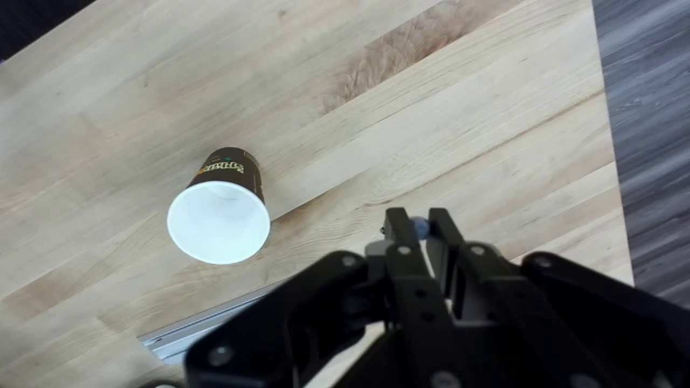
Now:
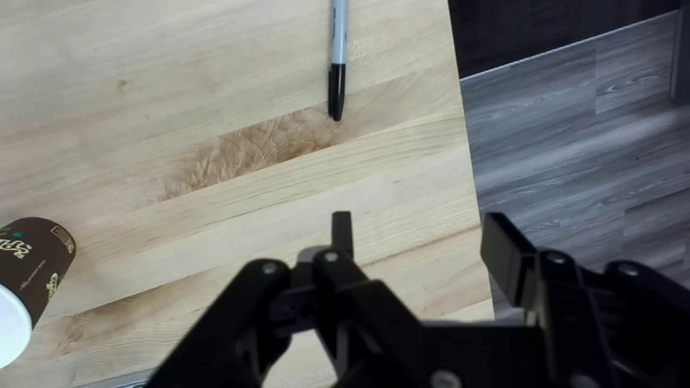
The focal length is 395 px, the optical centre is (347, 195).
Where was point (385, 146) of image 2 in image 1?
[512, 26]
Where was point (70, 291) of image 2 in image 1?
hidden
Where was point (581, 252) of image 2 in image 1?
[666, 129]
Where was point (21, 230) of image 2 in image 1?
[227, 156]
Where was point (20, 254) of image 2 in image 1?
[241, 170]
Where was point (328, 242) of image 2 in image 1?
[463, 130]
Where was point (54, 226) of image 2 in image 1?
[243, 152]
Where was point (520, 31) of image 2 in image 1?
out of view
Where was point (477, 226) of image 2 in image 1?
[601, 91]
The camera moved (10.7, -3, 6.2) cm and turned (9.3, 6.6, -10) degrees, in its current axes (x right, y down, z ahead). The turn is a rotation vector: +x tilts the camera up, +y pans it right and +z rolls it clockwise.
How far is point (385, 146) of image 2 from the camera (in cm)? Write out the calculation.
In image 1: (512, 26)
Lens distortion: small
Corrected for the turn = (512, 26) rotated by (-9.3, -6.6, 10) degrees = (473, 127)
Disparity in x = 473 - 385 = 88 px
Pixels from centre = 473 - 347 = 126 px
Depth = (focal length × move right - pixels from centre × move ahead) / disparity = (395 × 10.7 - 126 × 6.2) / 88 = (4226.5 - 781.2) / 88 = 3445.3 / 88 = 39.2 cm
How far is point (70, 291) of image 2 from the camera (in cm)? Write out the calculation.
In image 1: hidden, so can't triangulate
Estimated depth ≈ 39.4 cm
